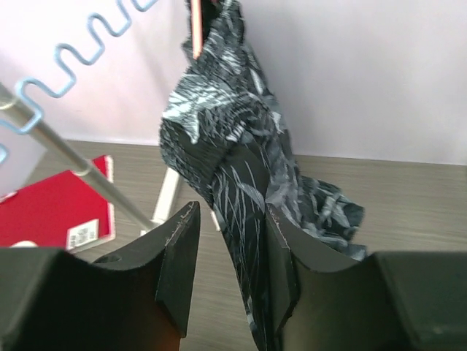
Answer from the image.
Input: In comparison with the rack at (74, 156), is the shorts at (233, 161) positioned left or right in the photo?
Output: right
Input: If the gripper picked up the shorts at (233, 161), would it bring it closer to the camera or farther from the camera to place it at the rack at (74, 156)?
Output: farther
